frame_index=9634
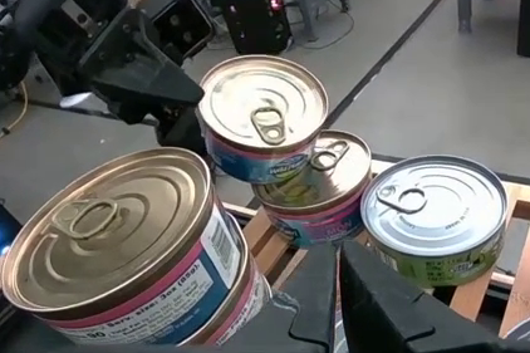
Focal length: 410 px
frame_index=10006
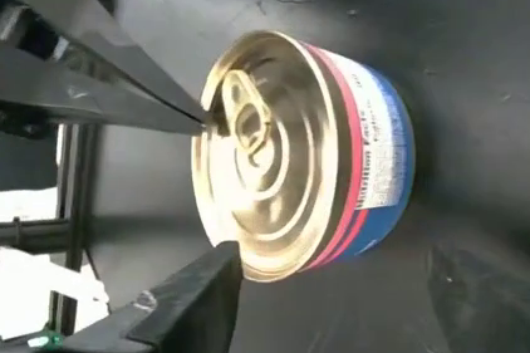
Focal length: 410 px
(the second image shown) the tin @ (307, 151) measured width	8.7 cm.
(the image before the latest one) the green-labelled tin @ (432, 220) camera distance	23.8 cm.
